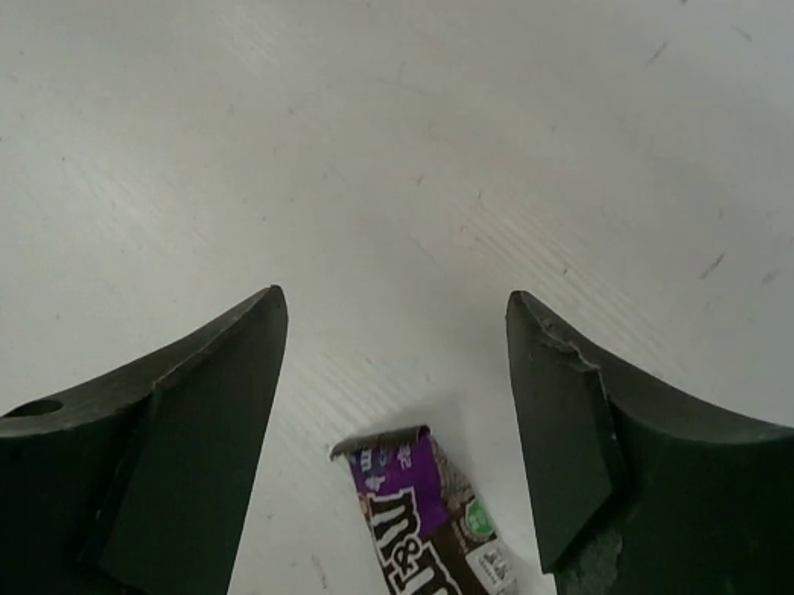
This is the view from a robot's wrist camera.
Query: Are the gripper fingertips closer than 6 centimeters to the purple chip bag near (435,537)? Reply YES or NO.
Result: NO
